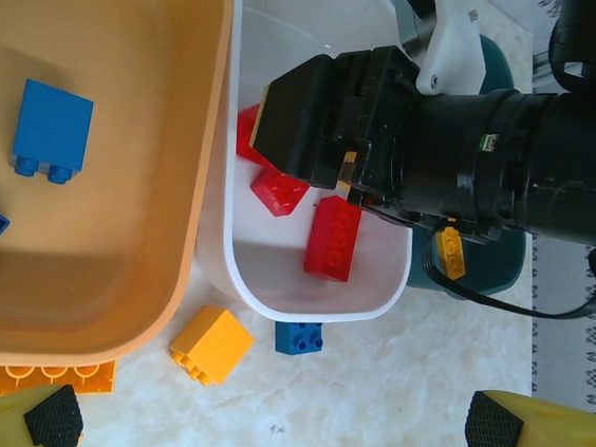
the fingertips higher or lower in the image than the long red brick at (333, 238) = lower
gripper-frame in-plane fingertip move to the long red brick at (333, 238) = right by 4.8 cm, then down by 6.0 cm
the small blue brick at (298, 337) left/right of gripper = right
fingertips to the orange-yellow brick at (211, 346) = 17.1 cm
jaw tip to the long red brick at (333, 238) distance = 24.8 cm
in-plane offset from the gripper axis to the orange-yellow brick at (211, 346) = left by 3.8 cm, then down by 9.2 cm
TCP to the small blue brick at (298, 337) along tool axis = 18.6 cm
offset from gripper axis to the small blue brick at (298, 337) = right by 1.9 cm, then down by 12.0 cm
